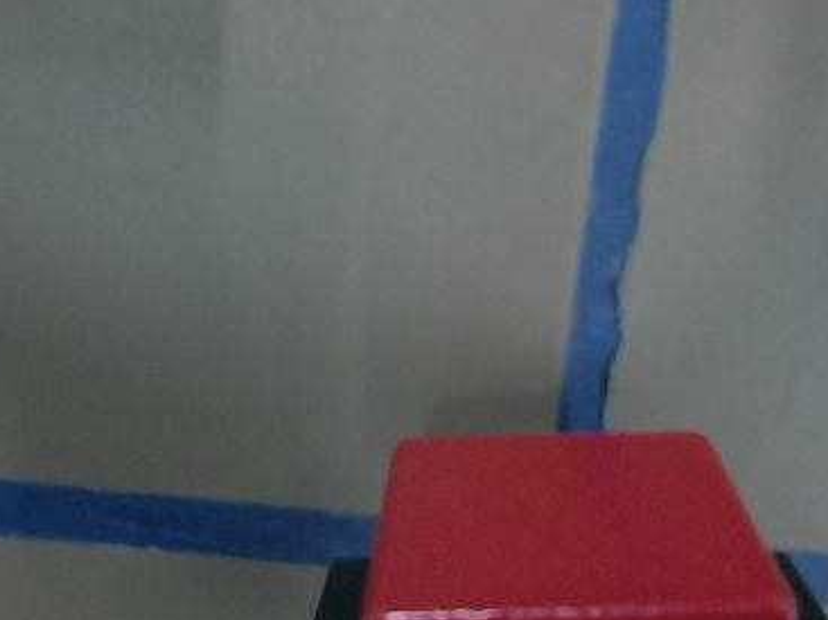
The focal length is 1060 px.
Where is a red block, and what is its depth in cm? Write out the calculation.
Position in the image: (583, 605)
Endpoints: (366, 605), (793, 605)
Span in pixels = 793 − 366 = 427 px
Actual span ≈ 4.7 cm
Depth = focal length × actual span ÷ span in pixels = 1060 × 4.7 ÷ 427 = 11.7 cm
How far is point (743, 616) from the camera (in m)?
0.116
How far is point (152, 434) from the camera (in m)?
0.176
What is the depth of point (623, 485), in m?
0.143
